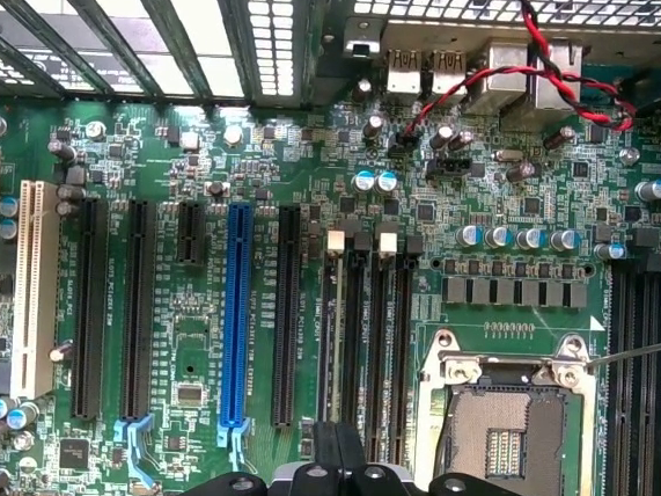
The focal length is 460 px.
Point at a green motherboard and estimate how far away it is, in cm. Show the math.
Pixel: (509, 301)
Opposite edges: (56, 319), (611, 321)
Apparent span = sqrt((611 - 56)^2 + (321 - 319)^2) = 555 px
Real span: about 23.8 cm
Depth = focal length * real span / apparent span = 460 * 23.8 / 555 = 19.7 cm
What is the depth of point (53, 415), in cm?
19.1
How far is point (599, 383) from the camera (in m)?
0.195
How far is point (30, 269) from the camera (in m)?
0.178
